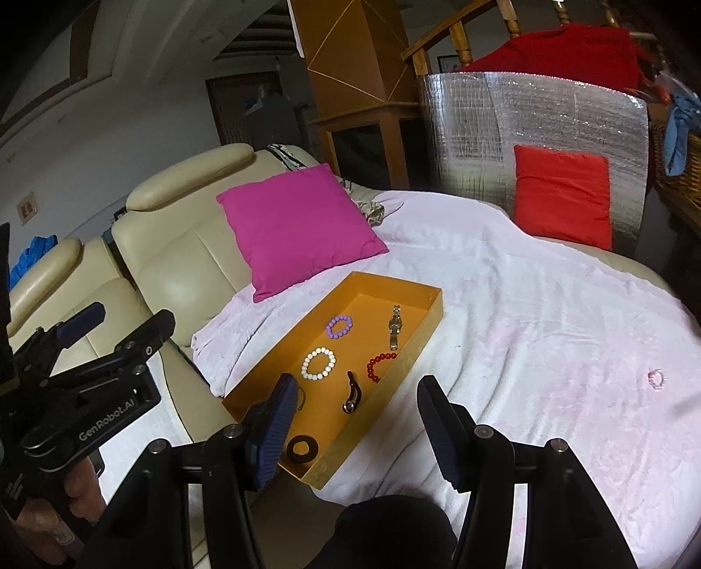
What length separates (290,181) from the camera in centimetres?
72.6

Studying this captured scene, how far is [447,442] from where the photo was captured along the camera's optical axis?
0.251 feet

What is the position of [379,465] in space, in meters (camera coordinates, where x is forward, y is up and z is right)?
(0.310, -0.205, 0.032)

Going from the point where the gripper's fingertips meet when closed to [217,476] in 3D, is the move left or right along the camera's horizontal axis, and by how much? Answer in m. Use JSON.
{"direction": "left", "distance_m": 0.039}

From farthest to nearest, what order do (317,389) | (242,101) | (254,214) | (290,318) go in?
(242,101), (254,214), (290,318), (317,389)

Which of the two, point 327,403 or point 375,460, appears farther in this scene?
point 327,403

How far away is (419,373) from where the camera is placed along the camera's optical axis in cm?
39.6

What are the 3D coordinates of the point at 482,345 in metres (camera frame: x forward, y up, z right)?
(0.404, -0.061, 0.209)

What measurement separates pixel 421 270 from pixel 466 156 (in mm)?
752

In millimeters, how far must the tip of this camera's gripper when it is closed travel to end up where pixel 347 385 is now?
290

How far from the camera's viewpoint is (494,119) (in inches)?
30.75

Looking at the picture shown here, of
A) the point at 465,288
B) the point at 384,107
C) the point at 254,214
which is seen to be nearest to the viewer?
the point at 465,288

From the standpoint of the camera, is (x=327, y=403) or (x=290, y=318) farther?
(x=290, y=318)

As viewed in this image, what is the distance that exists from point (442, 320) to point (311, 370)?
0.821 ft

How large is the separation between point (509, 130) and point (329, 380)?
1.121m

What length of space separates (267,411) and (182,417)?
1.574 feet

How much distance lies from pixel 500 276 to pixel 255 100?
4995 millimetres

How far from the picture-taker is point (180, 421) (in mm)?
408

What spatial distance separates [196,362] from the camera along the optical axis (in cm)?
60.4

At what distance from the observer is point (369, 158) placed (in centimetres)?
106.0

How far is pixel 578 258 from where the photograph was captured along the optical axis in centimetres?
53.0

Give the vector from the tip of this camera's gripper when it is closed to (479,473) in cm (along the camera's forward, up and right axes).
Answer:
(-7.0, -1.0, 3.4)

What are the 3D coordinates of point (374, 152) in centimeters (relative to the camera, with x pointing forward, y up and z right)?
(102.4, 67.6, 8.7)

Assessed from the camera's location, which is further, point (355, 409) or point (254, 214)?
point (254, 214)

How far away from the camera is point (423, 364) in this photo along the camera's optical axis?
1.336 ft

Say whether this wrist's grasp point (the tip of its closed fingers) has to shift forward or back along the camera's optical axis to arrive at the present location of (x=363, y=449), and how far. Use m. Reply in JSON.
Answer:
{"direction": "forward", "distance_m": 0.201}

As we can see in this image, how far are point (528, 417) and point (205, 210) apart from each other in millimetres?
983
